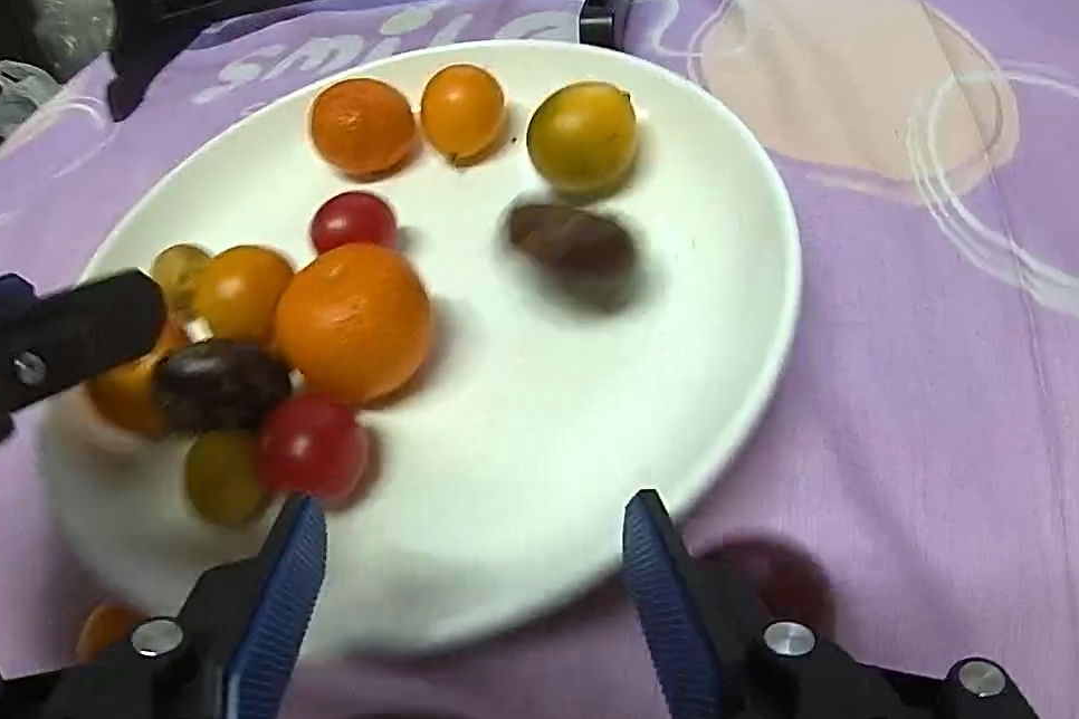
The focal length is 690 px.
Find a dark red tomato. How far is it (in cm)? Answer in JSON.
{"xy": [314, 449], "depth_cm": 16.9}
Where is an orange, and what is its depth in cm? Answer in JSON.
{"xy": [351, 323], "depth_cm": 18.1}
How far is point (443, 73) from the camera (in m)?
0.263
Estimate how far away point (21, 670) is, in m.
0.172
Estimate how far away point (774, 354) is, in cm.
14.9
